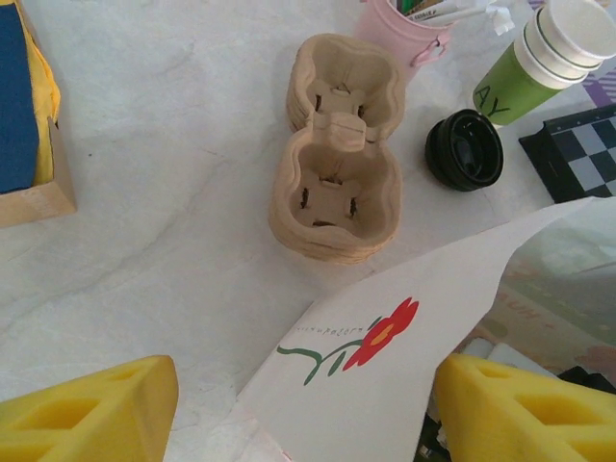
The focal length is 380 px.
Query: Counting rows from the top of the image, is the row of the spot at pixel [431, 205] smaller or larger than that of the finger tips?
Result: smaller
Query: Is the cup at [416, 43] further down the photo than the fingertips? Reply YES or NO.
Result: NO
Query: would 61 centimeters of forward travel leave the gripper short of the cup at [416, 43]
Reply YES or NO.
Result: NO
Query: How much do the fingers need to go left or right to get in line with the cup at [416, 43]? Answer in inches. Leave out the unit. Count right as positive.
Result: +4.5
